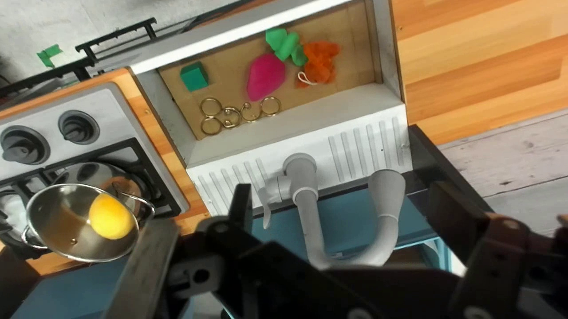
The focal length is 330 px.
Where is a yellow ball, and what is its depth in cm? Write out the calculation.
Location: (111, 217)
Edges: (91, 204), (128, 233)
Size in pixels = √((128 - 91)² + (233 - 204)²) = 47 px
True size ≈ 5.6 cm
Depth = focal length × true size / size in pixels = 330 × 5.6 / 47 = 39.3 cm
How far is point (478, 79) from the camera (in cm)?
41.8
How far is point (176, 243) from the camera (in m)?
0.11
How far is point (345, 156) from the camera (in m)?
0.47
